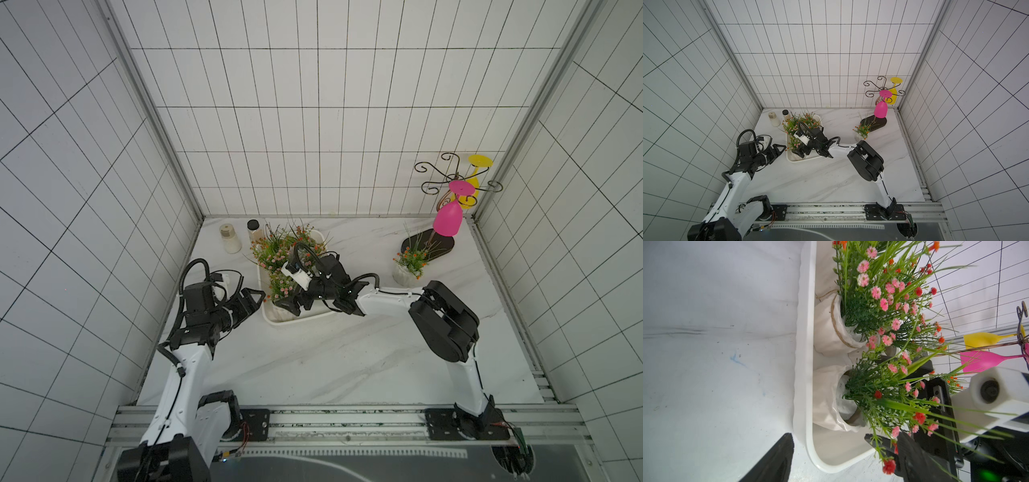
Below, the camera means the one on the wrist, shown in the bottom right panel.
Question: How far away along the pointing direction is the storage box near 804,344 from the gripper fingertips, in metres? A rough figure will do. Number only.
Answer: 0.08

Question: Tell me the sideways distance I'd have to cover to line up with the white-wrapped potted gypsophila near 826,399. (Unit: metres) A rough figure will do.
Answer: 0.02 left

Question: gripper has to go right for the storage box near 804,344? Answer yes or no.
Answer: no

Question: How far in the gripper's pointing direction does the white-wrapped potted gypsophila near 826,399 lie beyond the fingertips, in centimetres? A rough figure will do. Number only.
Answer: 6

